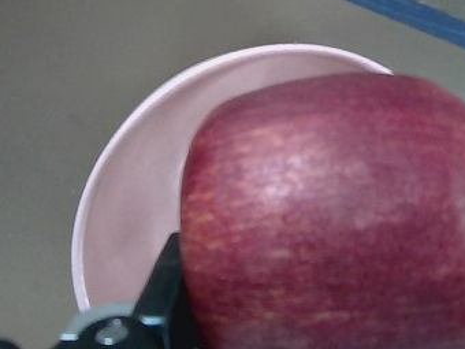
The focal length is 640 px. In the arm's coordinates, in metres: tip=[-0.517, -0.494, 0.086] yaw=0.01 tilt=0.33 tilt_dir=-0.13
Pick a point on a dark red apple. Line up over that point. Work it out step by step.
Dark red apple: at (352, 238)
Where the gripper would land: (352, 262)
Gap right in the picture ≈ -0.012 m
Gap up in the picture ≈ 0.023 m
Picture right, in the arm's axes = (cos(yaw), sin(yaw)) = (cos(0.01), sin(0.01)) = (1.000, 0.010)
Picture up, in the arm's axes = (-sin(yaw), cos(yaw)) = (-0.010, 1.000)
Move = gap right × picture right + gap up × picture up = -0.012 × (1.000, 0.010) + 0.023 × (-0.010, 1.000) = (-0.012, 0.023) m
Goal = tip + move = (-0.517, -0.494) + (-0.012, 0.023) = (-0.529, -0.471) m
Distance to move = √((-0.012)² + 0.023²) = 0.026 m
Already lined up (within 0.02 m)? 0.026 ≥ 0.02, so no
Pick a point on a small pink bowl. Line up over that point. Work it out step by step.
Small pink bowl: at (129, 204)
Where the gripper would land: (352, 262)
Gap right in the picture ≈ -0.051 m
Gap up in the picture ≈ -0.003 m
Picture right, in the arm's axes = (cos(yaw), sin(yaw)) = (cos(0.01), sin(0.01)) = (1.000, 0.010)
Picture up, in the arm's axes = (-sin(yaw), cos(yaw)) = (-0.010, 1.000)
Move = gap right × picture right + gap up × picture up = -0.051 × (1.000, 0.010) + (-0.003) × (-0.010, 1.000) = (-0.051, -0.004) m
Goal = tip + move = (-0.517, -0.494) + (-0.051, -0.004) = (-0.568, -0.498) m
Distance to move = √((-0.051)² + (-0.004)²) = 0.051 m
Already lined up (within 0.02 m)? 0.051 ≥ 0.02, so no
